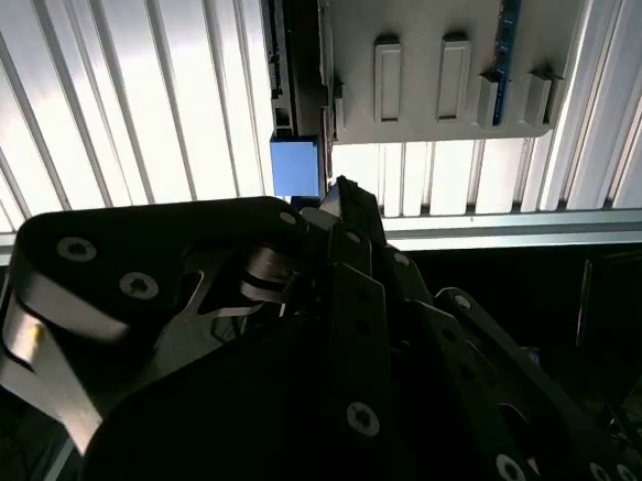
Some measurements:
Query: How far does the surface at <525, 18> lie from the point of view of this shot?
A. 0.290m B. 0.163m C. 0.918m D. 0.516m
Result: A
Query: Judging by depth only, is the surface at <387, 194> nearer to the viewer than the surface at <490, 111>?
A. Yes B. No
Result: B
Query: Please compute the straight-line distance between the surface at <525, 18> and the surface at <387, 194>.
A. 0.079m B. 0.113m C. 0.160m
Result: C
Query: how far between the surface at <490, 111> and the surface at <562, 98>
A. 0.049m B. 0.029m
Result: A
Query: What's the z-distance of the surface at <49, 292> from the camera?
A. 0.101m B. 0.047m C. 0.068m D. 0.148m
Result: C
Query: Which has the larger depth value, the surface at <258, 20> or the surface at <444, 186>?
A. the surface at <444, 186> B. the surface at <258, 20>
Result: A
Query: Give me the depth of the surface at <562, 98>.
A. 0.178m B. 0.298m
Result: B
